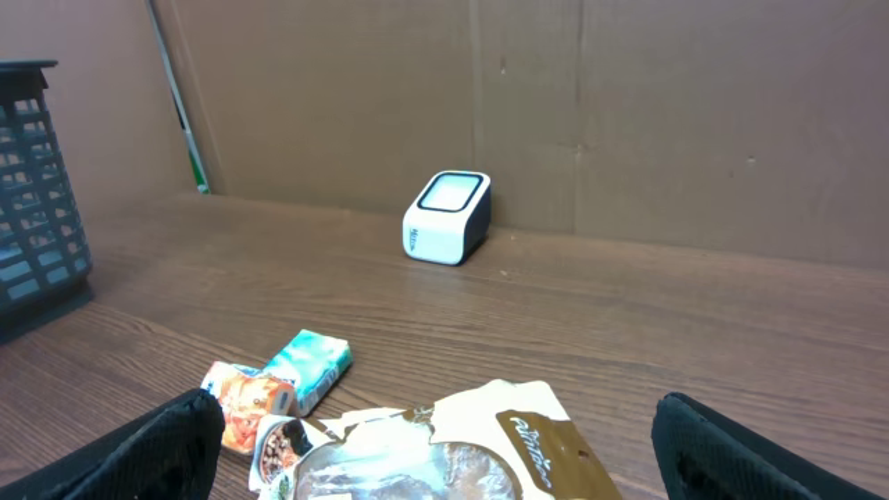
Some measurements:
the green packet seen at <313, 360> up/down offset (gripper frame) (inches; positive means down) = 6.7
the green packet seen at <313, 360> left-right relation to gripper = left
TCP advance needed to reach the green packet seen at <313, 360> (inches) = 9.1
